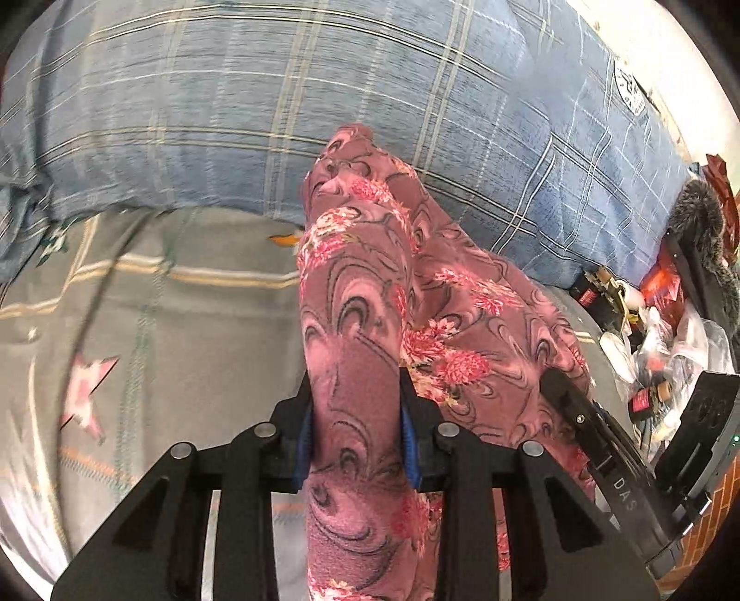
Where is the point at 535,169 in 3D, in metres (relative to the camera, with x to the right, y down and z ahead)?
(0.241, -0.186, 0.306)

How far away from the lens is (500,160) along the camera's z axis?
299 millimetres

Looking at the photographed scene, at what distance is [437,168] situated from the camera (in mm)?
304

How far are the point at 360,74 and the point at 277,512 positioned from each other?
1.291ft

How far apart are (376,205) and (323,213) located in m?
0.03

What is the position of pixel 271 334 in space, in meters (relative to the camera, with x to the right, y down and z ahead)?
(-0.077, 0.026, 0.239)

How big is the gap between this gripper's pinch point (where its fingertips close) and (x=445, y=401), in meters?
0.05

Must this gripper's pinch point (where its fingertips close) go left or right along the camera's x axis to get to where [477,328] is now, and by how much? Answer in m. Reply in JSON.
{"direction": "right", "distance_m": 0.071}

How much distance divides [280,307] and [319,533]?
0.666ft

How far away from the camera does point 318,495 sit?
8.5 cm

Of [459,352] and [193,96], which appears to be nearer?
[459,352]

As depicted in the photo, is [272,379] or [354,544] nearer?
[354,544]

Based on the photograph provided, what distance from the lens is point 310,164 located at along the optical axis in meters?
0.29

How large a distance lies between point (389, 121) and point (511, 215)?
0.21 metres

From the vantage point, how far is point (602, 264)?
399 millimetres

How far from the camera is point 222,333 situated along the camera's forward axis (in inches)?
8.86

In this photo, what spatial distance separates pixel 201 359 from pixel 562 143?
50.3 centimetres

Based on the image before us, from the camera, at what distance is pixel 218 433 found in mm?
176

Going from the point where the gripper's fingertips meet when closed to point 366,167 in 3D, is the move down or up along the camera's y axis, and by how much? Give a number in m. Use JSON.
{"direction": "up", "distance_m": 0.133}

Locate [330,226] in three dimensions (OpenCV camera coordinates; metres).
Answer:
(-0.016, -0.041, 0.147)

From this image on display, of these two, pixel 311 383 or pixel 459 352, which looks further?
pixel 459 352

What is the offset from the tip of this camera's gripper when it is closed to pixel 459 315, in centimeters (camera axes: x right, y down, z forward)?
(6.0, -2.8, 3.3)

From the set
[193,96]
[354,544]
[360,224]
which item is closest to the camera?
[354,544]

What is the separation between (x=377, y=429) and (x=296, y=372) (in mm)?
147

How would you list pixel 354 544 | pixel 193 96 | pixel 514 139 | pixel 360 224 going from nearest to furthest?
pixel 354 544 < pixel 360 224 < pixel 193 96 < pixel 514 139

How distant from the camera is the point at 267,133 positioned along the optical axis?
0.26 m

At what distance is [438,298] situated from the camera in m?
0.17
